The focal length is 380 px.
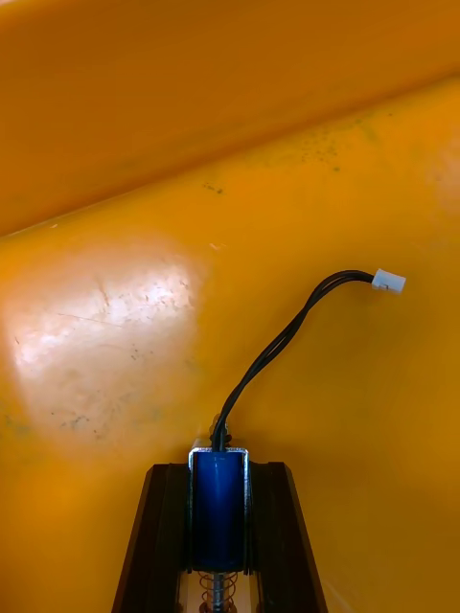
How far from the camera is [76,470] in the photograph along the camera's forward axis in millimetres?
115

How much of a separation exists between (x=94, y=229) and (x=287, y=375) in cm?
7.6

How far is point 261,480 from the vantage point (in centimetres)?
9.4

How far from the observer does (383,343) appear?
115mm

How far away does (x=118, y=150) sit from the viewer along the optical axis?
98 millimetres

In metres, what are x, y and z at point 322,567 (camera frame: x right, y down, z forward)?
(0.030, 0.080, 0.110)

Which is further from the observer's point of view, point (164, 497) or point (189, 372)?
point (189, 372)

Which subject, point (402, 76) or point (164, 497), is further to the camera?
point (402, 76)

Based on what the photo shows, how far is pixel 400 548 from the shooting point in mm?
110

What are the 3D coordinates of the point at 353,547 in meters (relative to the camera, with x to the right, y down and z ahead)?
(0.039, 0.074, 0.111)

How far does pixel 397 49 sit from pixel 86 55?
0.078 m

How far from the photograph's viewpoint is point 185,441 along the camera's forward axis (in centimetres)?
11.4

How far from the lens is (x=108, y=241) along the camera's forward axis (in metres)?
0.120

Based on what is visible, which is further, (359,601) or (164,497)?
(359,601)

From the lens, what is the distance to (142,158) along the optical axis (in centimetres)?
10.5

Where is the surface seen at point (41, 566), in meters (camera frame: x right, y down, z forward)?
(-0.054, 0.082, 0.113)

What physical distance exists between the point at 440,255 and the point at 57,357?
0.124 metres

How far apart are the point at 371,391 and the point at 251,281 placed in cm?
5.0

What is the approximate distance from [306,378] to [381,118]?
87 millimetres

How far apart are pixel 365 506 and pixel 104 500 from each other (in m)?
0.079

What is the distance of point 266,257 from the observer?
118mm
